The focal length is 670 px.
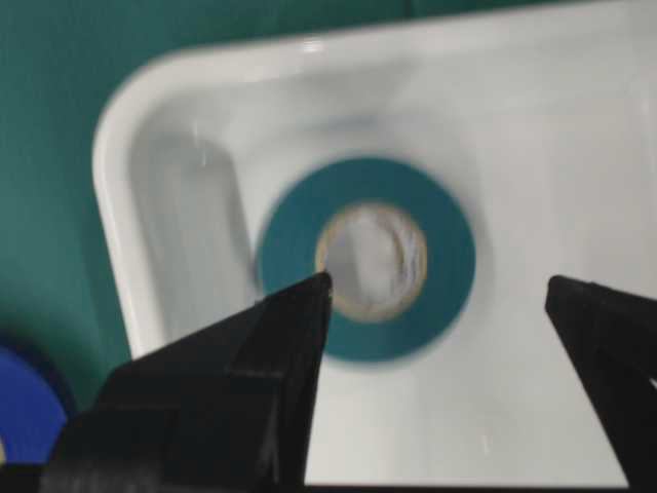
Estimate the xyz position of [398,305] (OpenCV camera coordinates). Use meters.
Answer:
(0.024, 0.016, 0.216)

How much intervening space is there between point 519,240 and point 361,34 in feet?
0.359

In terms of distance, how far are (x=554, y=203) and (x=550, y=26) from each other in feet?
0.284

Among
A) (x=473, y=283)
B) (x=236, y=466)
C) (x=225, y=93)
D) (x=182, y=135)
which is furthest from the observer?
(x=473, y=283)

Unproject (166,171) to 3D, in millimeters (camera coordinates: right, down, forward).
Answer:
(-49, -27, 208)

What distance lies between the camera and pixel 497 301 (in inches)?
9.73

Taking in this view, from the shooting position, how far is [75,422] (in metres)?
0.077

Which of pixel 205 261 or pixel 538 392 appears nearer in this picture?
pixel 205 261

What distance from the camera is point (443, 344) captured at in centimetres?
24.3

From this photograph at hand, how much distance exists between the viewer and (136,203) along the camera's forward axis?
0.605 ft

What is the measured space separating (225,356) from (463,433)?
174 millimetres

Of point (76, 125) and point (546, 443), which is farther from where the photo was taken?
point (546, 443)

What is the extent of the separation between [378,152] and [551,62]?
0.074 m

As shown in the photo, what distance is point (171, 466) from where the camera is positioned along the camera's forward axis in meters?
0.071

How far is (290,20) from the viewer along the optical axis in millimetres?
221

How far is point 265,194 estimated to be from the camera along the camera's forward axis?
0.224m

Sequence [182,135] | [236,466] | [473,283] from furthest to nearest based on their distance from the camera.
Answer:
[473,283], [182,135], [236,466]

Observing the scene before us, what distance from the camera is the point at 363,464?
0.783 feet

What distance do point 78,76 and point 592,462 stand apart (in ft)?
0.767

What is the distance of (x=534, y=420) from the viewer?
0.831 feet

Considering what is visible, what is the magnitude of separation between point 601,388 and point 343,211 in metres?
0.097

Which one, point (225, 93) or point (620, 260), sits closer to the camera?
point (225, 93)

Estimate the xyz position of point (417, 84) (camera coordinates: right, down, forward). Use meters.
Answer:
(0.032, -0.059, 0.229)
